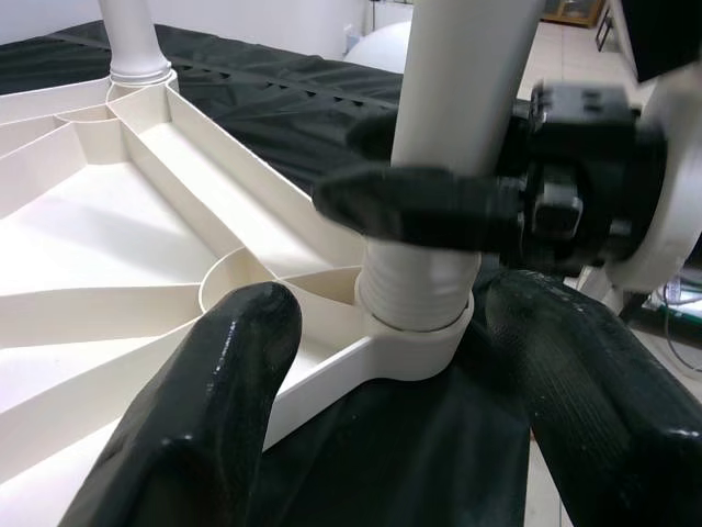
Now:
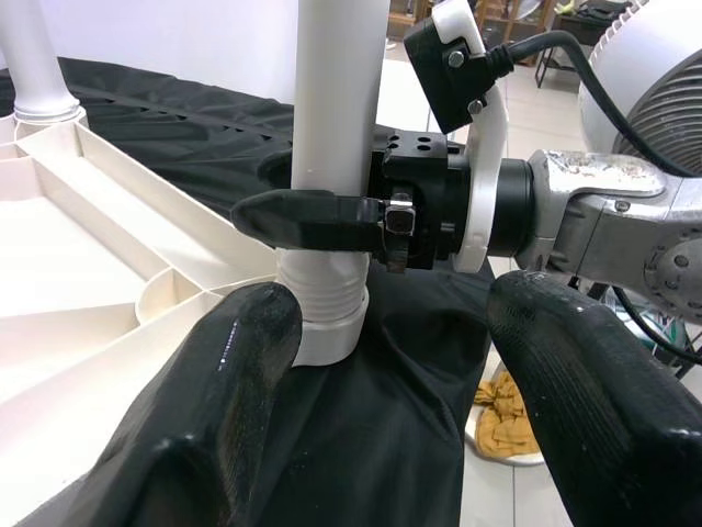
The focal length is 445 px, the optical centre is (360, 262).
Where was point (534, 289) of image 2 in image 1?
on the gripper
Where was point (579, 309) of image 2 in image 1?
on the gripper
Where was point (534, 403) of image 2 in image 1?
on the gripper
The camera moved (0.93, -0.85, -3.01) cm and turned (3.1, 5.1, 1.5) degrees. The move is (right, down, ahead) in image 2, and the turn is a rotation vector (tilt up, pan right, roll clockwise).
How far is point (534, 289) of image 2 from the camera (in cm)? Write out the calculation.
In image 1: it moves with the camera, so can't triangulate
Depth by eye ≈ 8.6 cm
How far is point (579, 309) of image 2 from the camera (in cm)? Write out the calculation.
In image 1: it moves with the camera, so can't triangulate
Depth by eye ≈ 7.3 cm
